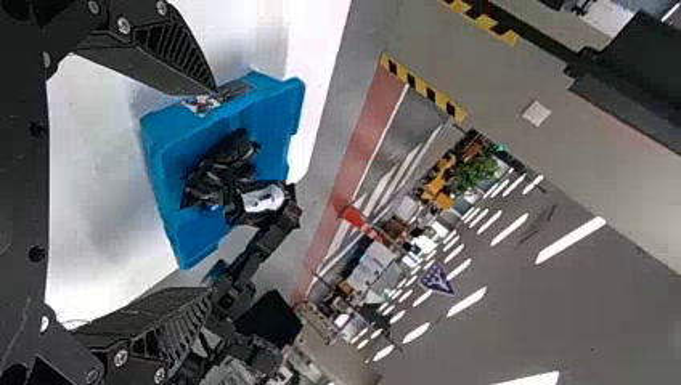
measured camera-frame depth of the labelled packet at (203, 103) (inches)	16.9
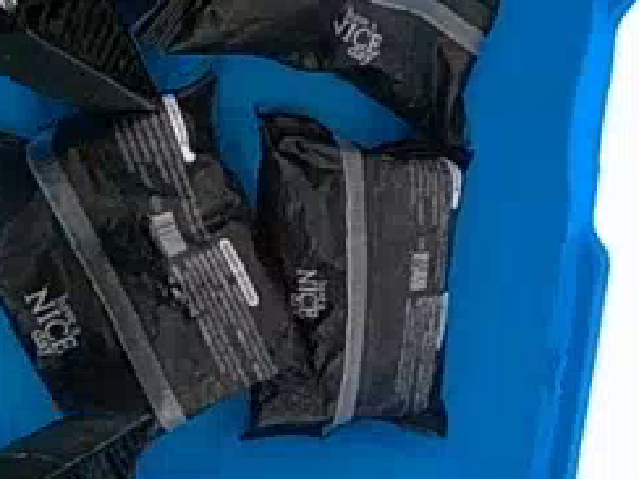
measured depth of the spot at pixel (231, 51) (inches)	7.0
